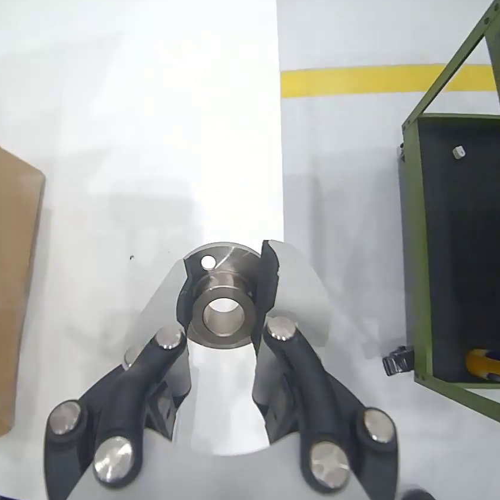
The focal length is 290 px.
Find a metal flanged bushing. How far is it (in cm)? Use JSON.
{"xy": [224, 269], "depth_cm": 12.2}
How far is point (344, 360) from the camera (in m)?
0.781
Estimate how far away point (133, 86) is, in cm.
26.5
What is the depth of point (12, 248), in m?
0.237
